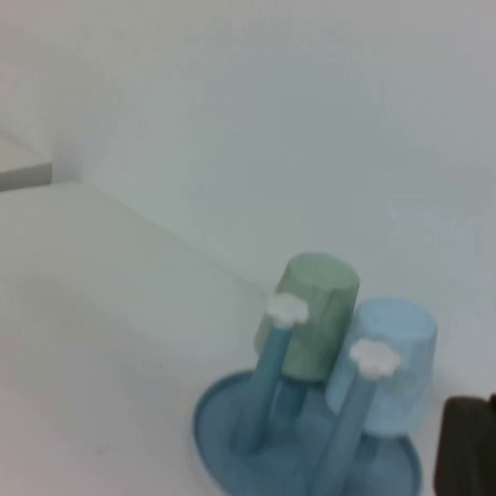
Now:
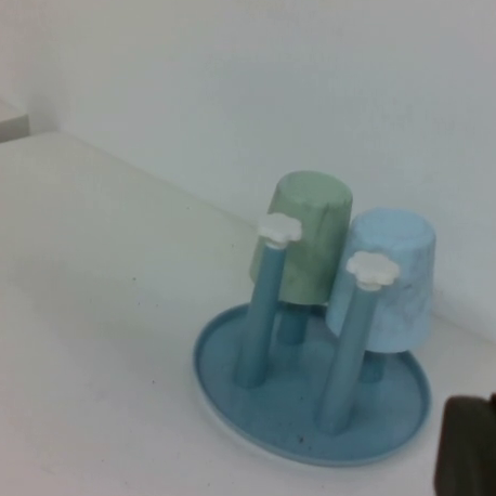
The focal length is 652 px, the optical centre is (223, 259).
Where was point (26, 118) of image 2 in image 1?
[49, 166]
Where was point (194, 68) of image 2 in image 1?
[216, 136]
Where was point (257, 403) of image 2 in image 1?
[252, 472]
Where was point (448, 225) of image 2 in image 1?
[449, 310]
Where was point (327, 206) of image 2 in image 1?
[334, 290]
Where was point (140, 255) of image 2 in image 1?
[149, 310]
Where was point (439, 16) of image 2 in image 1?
[452, 116]
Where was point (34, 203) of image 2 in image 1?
[51, 249]
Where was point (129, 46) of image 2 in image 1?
[156, 108]
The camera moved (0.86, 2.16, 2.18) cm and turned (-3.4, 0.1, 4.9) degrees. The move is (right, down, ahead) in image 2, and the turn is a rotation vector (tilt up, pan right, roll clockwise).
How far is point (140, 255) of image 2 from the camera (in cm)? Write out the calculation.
Match in image 1: (149, 310)
Lens distortion: small
With the camera's turn undone = (149, 310) rotated by (3.4, -0.1, -4.9) degrees = (151, 277)
Shift in y = 277 - 255 = 22 px
Pixels from centre = 277 - 259 = 18 px
Depth = (focal length * move down - pixels from centre * move ahead) / shift = (652 * 2.16 - 18 * 2.18) / 22 = (1408.32 - 39.24) / 22 = 1369.08 / 22 = 62.2 cm
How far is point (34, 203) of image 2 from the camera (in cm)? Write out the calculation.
Match in image 1: (51, 249)
Lens distortion: small
With the camera's turn undone = (51, 249) rotated by (3.4, -0.1, -4.9) degrees = (48, 225)
Shift in y = 225 - 203 = 22 px
Pixels from centre = 225 - 259 = -34 px
Depth = (focal length * move down - pixels from centre * move ahead) / shift = (652 * 2.16 - (-34) * 2.18) / 22 = (1408.32 - (-74.12)) / 22 = 1482.44 / 22 = 67.4 cm
